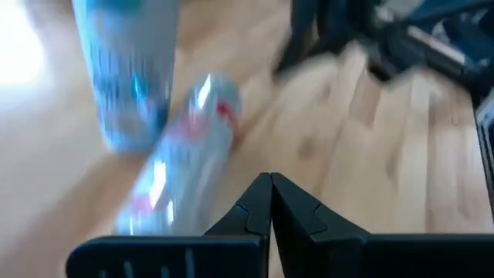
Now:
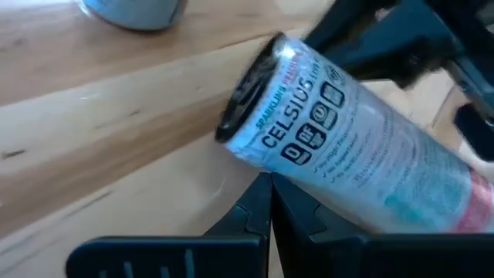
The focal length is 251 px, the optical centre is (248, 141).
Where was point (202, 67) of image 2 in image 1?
hidden
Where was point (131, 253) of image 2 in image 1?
on the gripper
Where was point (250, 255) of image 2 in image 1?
on the gripper
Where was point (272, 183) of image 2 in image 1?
on the gripper
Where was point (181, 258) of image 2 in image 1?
on the gripper
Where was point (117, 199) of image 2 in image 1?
hidden
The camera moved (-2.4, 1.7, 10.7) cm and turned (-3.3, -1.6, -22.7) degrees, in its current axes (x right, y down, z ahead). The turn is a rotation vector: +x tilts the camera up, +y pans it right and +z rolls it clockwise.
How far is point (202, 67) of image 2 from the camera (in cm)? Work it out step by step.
Match in image 1: hidden, so can't triangulate
Depth ≈ 13.8 cm
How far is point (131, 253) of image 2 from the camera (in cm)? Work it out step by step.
Match in image 1: it moves with the camera, so can't triangulate
Depth ≈ 3.5 cm
